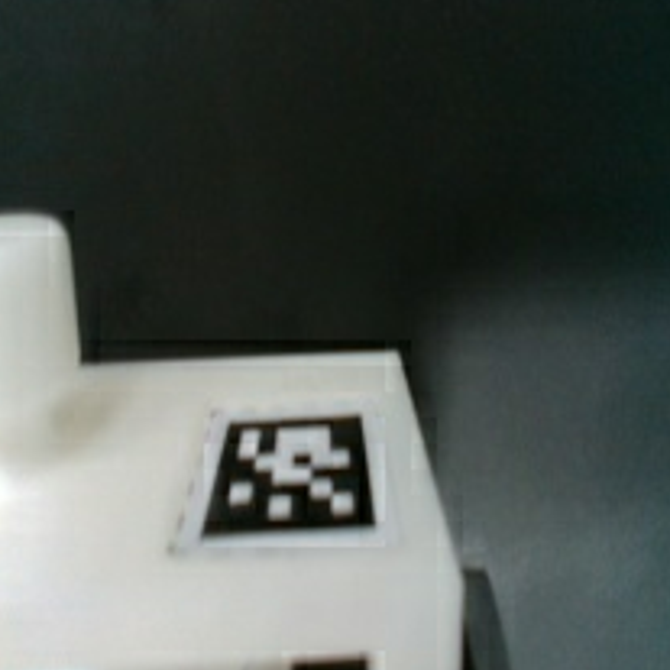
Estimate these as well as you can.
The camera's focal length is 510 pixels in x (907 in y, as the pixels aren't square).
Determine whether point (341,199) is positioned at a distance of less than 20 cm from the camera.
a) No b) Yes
b
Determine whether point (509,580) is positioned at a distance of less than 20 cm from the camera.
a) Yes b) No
a
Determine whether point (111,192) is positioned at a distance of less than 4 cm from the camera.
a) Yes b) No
b
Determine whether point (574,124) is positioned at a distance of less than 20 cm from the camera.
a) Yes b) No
a
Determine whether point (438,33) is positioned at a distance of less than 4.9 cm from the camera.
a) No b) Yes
a
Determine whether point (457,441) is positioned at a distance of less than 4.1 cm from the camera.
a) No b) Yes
a
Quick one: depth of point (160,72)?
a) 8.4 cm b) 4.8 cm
a
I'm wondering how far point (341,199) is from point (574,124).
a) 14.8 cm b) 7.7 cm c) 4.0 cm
c
